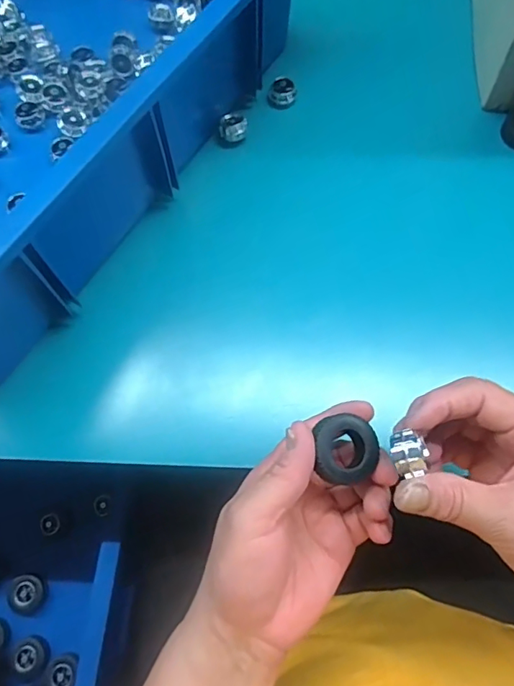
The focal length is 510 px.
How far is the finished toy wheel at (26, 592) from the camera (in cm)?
51.6
